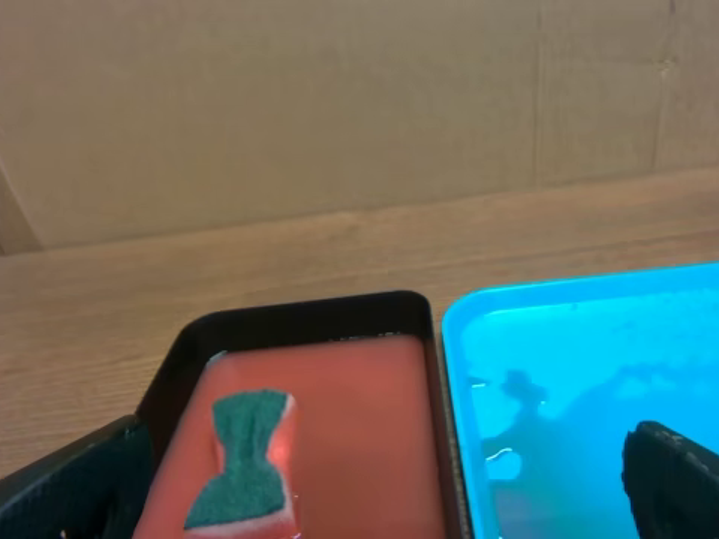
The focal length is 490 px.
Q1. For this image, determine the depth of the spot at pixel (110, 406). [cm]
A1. It's about 37.6 cm away.

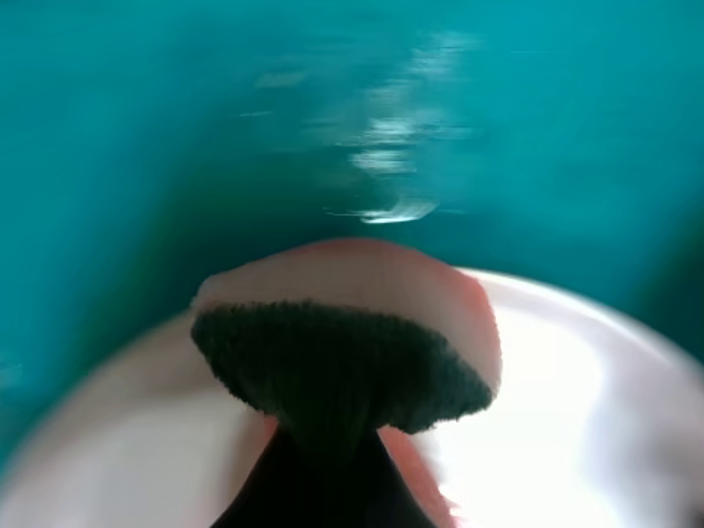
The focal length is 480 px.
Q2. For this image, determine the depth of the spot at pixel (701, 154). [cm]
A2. It's about 11.7 cm away.

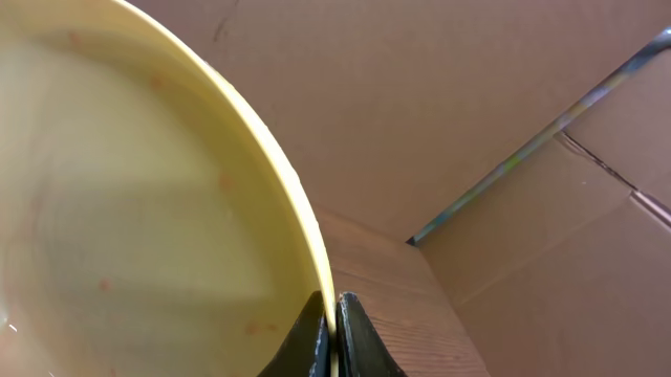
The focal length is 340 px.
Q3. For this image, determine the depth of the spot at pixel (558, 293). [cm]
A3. It's about 65.4 cm away.

